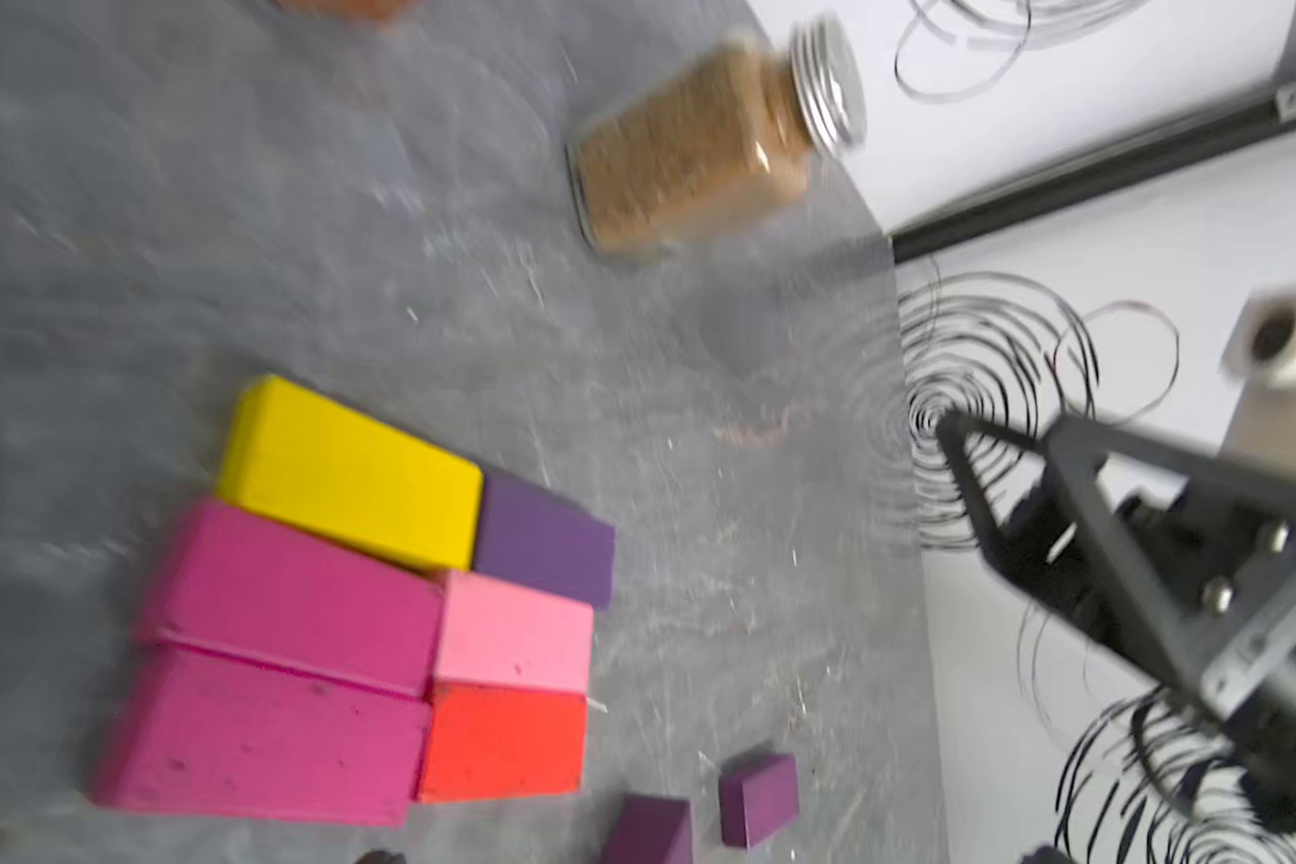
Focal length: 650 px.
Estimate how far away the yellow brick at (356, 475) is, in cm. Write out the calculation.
Physical size ≈ 3.1 cm
Opposite edges: (334, 540), (376, 421)
Size in the image = √((376 - 334)² + (540 - 421)²) = 126 px
Depth = focal length · physical size / size in the image = 650 · 3.1 / 126 = 16.0 cm
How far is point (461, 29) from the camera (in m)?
0.23
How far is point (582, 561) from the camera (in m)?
0.23
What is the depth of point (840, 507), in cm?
50.5
